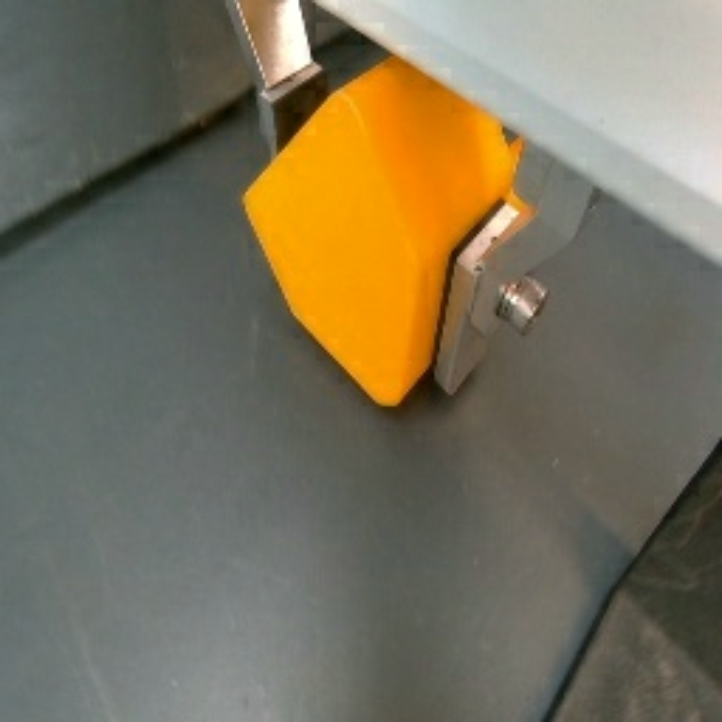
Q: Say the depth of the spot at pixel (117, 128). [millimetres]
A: 182
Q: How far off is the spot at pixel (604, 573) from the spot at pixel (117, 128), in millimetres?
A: 211
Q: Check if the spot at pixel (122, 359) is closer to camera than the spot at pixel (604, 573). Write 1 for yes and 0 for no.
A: 0
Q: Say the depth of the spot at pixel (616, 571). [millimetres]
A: 113
